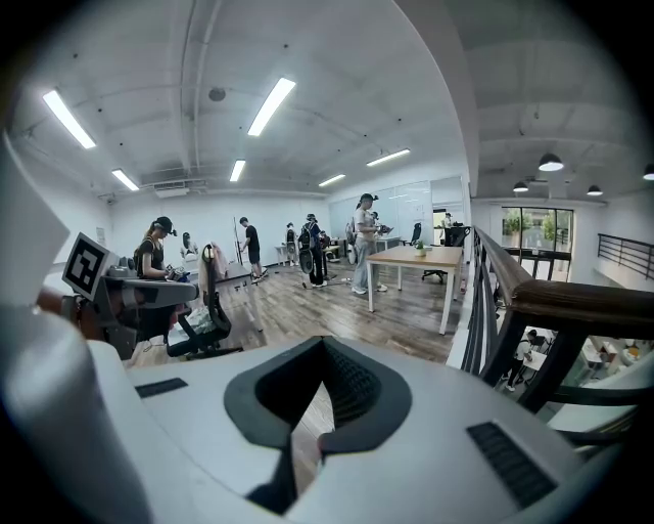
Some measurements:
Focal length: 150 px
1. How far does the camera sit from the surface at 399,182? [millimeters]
Approx. 4342 mm
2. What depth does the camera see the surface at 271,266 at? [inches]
Approx. 227.5 in
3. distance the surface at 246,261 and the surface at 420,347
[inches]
Approx. 210.1 in
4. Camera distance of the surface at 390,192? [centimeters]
Approx. 461.4 cm
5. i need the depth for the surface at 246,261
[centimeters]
Approx. 503.3 cm
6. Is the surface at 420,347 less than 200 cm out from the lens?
Yes
